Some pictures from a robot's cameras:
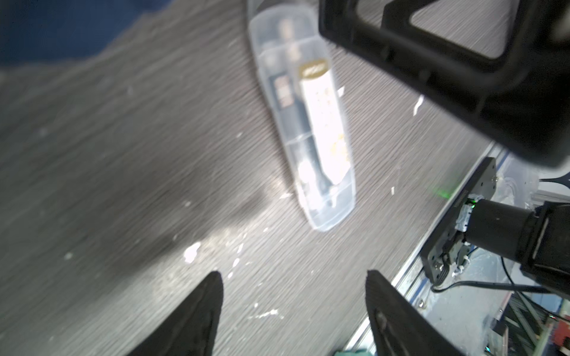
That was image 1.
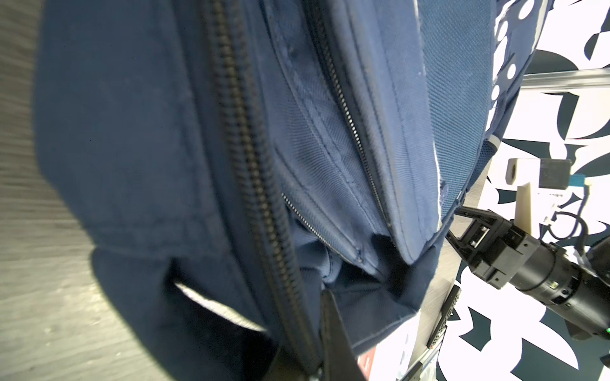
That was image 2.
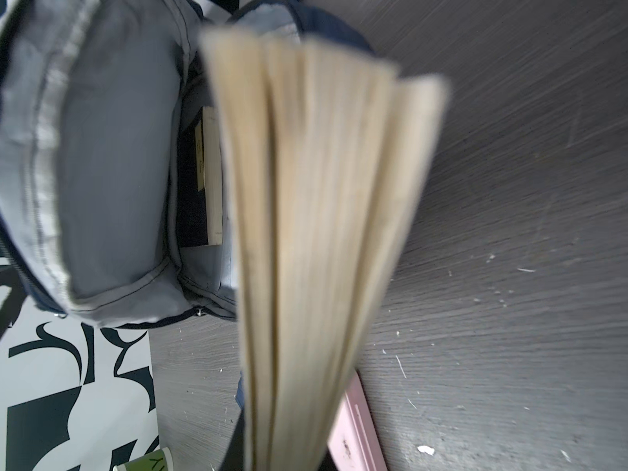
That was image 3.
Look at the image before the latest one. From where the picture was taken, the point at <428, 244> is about 15.7 centimeters away.
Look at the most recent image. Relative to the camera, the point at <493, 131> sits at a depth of 19.0 centimeters.
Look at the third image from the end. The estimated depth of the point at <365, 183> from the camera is 17.7 centimeters.
